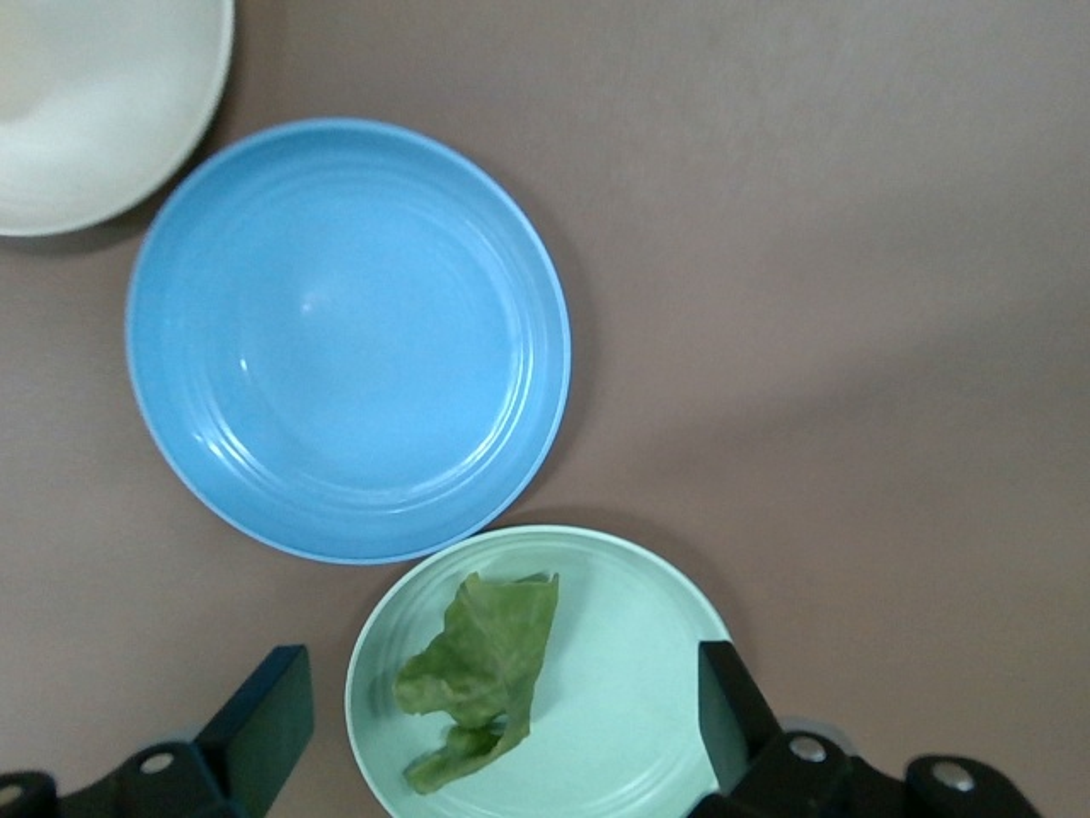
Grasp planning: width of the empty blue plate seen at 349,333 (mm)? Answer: That'd be about 197 millimetres.
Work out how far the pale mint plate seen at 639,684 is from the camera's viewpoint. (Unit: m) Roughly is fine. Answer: Maybe 0.34 metres.
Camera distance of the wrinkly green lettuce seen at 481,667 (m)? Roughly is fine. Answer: Looks like 0.32 metres.
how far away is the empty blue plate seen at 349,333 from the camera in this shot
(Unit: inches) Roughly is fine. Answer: Somewhere near 12 inches.
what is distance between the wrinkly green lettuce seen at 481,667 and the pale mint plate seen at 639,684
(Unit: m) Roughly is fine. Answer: Close to 0.09 metres.
